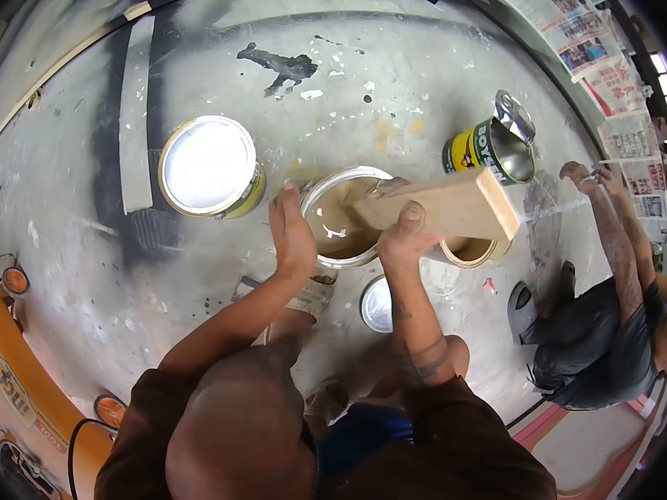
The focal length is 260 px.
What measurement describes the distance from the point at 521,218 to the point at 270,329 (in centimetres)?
84.8

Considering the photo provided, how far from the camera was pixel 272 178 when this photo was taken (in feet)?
1.815

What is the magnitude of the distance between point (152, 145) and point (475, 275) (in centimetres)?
96.1

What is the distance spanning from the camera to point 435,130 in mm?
611

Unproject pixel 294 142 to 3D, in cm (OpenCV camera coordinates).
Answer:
(-8.8, -24.9, 55.3)

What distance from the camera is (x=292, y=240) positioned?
0.325 m

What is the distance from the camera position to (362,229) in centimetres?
45.6

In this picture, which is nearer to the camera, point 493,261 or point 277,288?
point 277,288

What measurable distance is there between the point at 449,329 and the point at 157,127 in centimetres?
97.6

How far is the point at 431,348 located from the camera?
1.063 ft

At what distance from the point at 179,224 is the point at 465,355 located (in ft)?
2.411

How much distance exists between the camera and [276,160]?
0.551m

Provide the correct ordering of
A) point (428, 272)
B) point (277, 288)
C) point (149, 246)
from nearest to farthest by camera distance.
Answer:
point (277, 288) < point (149, 246) < point (428, 272)

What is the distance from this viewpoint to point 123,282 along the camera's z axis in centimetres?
50.9

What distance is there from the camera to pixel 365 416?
431mm

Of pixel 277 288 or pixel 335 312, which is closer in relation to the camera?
pixel 277 288

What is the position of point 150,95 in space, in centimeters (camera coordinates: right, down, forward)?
(-48.9, -41.8, 46.2)

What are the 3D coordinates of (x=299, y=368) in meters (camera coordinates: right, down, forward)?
(-0.085, 0.311, 0.616)

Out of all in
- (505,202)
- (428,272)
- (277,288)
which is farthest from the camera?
(428,272)

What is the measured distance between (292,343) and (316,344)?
0.511 ft

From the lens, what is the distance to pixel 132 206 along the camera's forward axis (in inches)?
19.35

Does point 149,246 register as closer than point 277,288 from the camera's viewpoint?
No

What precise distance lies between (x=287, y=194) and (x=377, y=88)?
465 millimetres
